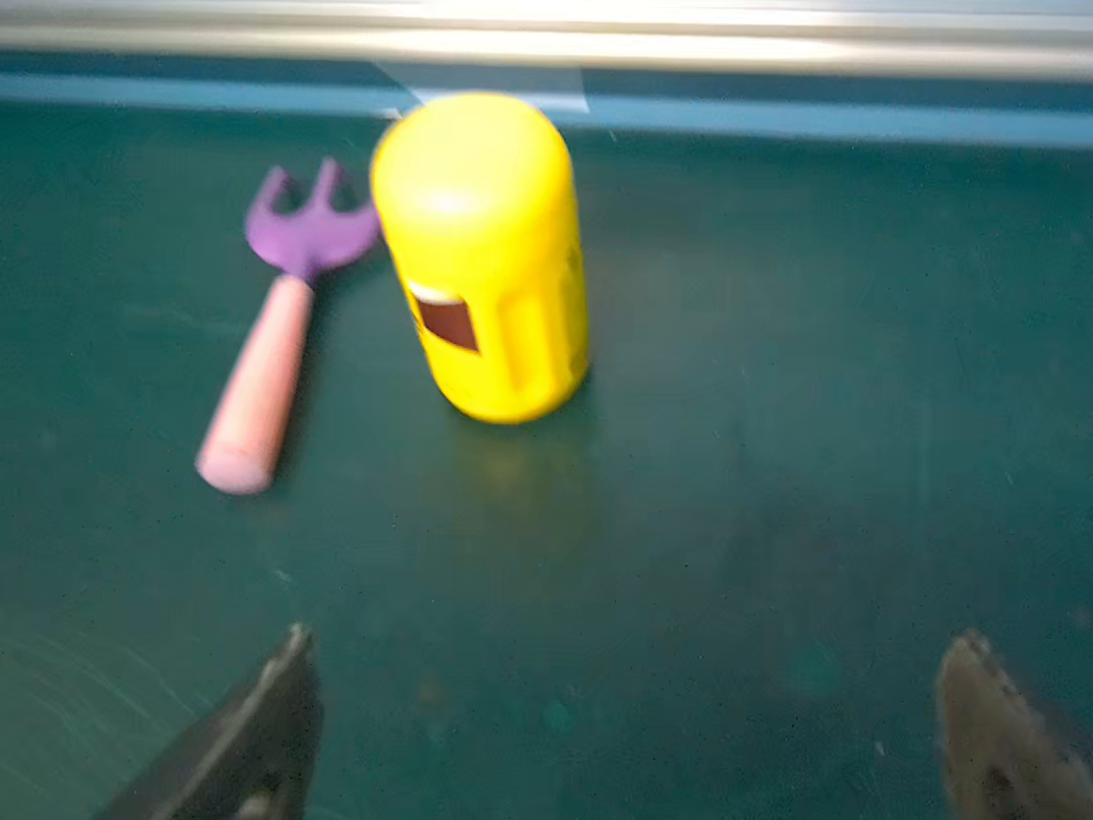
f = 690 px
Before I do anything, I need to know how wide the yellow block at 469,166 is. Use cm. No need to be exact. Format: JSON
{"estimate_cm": 7}

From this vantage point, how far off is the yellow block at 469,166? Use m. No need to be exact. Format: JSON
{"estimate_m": 0.25}

